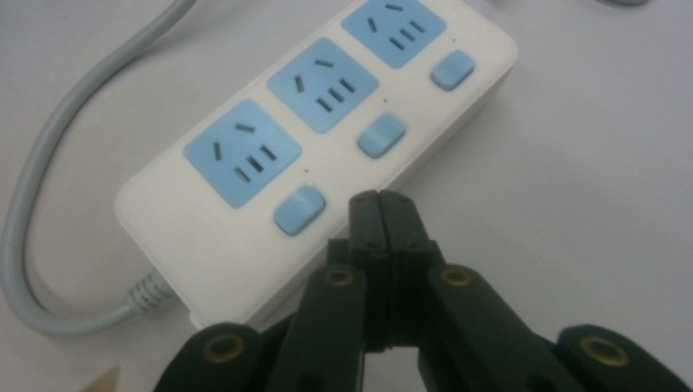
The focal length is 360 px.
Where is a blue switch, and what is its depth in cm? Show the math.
Position in the image: (299, 209)
Endpoints: (280, 228), (317, 191)
Size in pixels = sqrt((317 - 280)**2 + (228 - 191)**2) = 52 px
Real size ~ 1.9 cm
Distance = focal length * real size / size in pixels = 360 * 1.9 / 52 = 13.2 cm
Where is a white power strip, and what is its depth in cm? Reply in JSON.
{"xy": [319, 164], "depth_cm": 13.3}
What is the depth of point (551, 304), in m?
0.15
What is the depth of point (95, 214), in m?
0.16
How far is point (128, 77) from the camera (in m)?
0.18
